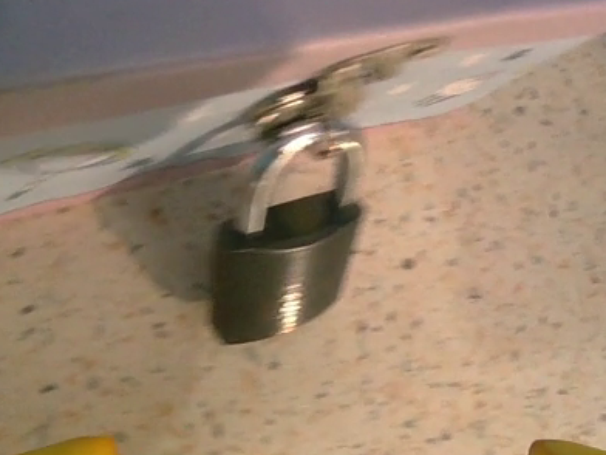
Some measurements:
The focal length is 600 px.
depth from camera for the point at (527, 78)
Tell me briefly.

Around 199 millimeters.

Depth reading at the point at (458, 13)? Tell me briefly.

82 millimeters.

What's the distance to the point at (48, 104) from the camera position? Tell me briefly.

62 millimeters.

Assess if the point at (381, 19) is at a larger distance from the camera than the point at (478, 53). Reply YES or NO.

NO

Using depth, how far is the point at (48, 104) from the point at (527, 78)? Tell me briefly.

Just about 174 millimeters.

